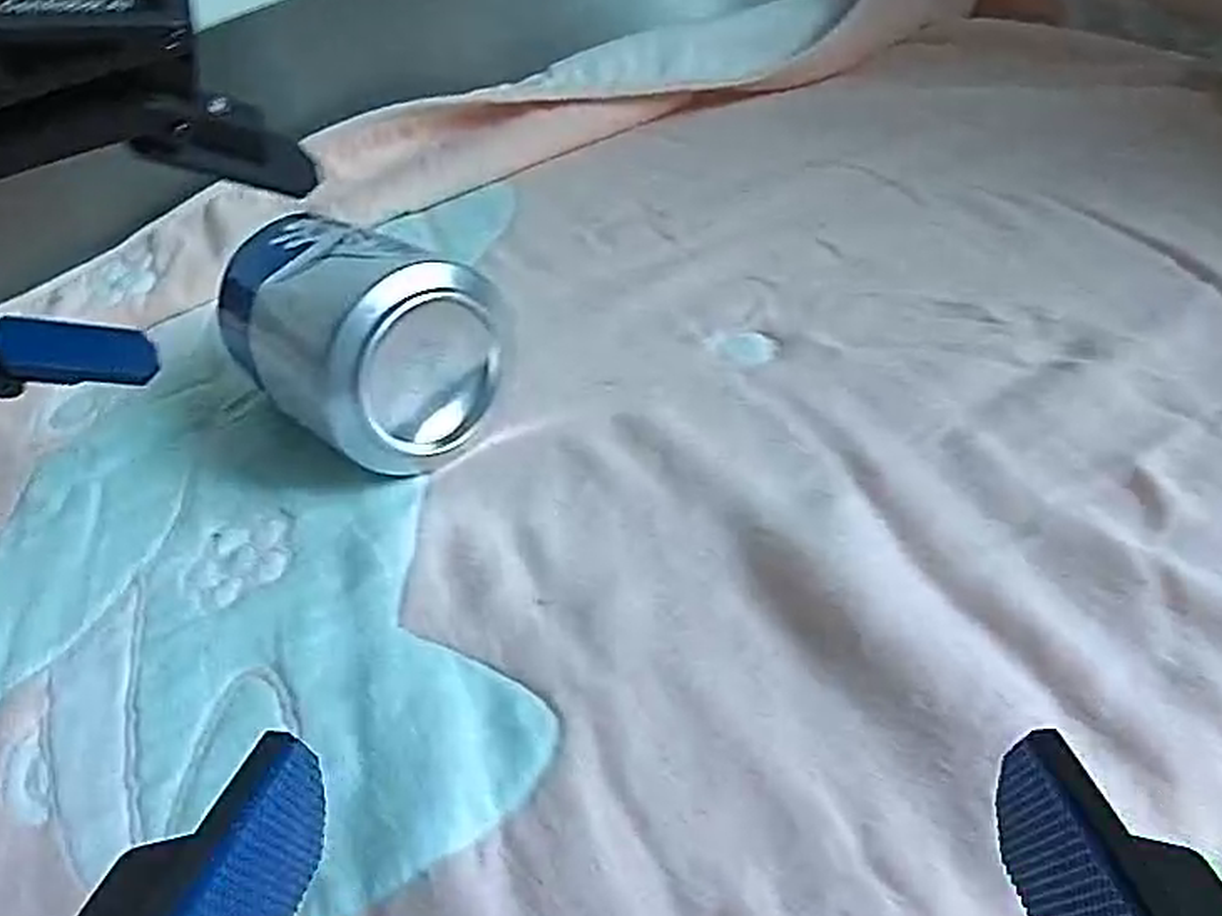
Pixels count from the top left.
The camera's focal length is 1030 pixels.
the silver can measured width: 60 millimetres
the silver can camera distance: 271 millimetres
